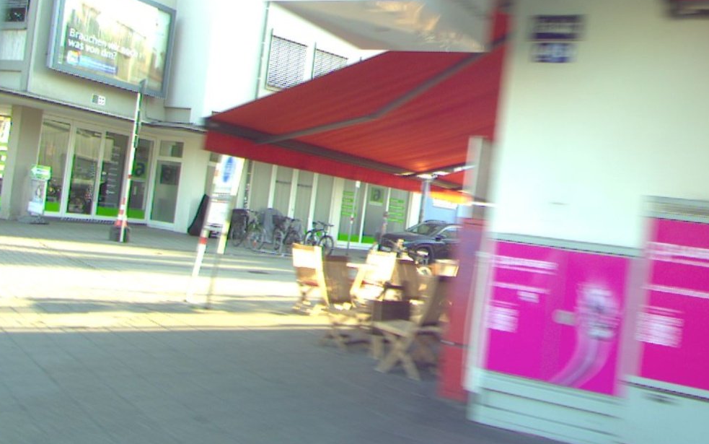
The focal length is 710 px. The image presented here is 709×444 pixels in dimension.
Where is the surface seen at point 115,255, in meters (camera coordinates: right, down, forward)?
(-5.29, 0.72, 17.31)

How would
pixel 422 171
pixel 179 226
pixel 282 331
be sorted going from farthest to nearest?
pixel 179 226 > pixel 422 171 > pixel 282 331

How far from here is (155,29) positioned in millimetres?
23795

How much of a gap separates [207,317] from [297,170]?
6.87 feet

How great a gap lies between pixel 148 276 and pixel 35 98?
26.8 ft

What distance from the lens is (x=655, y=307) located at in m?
4.36

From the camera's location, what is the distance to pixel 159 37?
24.0 metres

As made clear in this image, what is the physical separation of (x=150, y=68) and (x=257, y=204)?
5.26m

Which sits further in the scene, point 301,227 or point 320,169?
point 301,227

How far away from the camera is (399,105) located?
7.18 meters

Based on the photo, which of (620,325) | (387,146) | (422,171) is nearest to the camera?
(620,325)

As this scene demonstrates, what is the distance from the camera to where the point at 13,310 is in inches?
332

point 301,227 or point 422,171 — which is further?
point 301,227

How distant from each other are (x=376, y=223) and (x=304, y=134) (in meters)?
20.0

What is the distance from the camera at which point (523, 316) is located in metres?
5.01

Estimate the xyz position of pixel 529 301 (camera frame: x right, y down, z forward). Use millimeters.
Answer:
(1263, 550, 4995)

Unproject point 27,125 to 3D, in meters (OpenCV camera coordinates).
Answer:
(-8.73, -2.52, 21.27)

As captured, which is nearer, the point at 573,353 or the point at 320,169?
the point at 573,353

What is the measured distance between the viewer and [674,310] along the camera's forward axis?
430 cm

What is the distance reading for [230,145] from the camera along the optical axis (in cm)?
805

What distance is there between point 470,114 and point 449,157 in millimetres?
1840

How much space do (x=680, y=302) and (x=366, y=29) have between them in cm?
293

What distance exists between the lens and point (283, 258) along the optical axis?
2146cm
